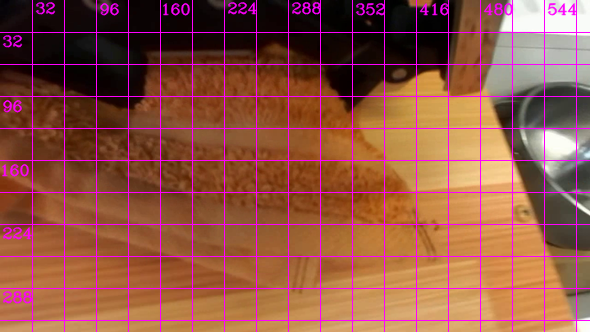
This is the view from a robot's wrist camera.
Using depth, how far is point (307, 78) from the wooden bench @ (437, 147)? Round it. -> About 7 cm.
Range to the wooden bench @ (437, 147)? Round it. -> I'd say 16 cm.
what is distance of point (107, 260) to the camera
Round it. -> It's roughly 12 cm from the lens.
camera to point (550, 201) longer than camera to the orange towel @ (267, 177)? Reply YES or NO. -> YES
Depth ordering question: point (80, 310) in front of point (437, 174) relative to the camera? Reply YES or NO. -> YES
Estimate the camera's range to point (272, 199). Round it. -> Estimated at 12 cm.
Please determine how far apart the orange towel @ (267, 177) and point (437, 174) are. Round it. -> About 8 cm.
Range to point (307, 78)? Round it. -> It's roughly 12 cm from the lens.
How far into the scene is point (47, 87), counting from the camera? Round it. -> The depth is 11 cm.
